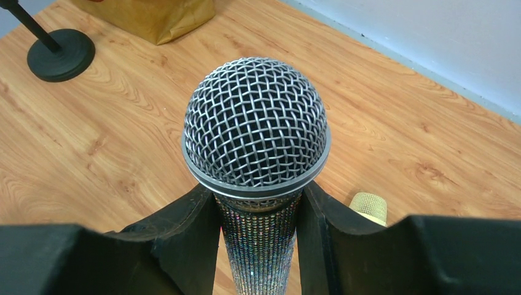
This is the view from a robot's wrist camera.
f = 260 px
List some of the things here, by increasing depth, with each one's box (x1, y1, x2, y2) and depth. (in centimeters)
- beige cylindrical object: [349, 192, 387, 227], 30.9 cm
- brown paper bag: [71, 0, 215, 45], 43.7 cm
- black round stand: [27, 29, 95, 82], 45.3 cm

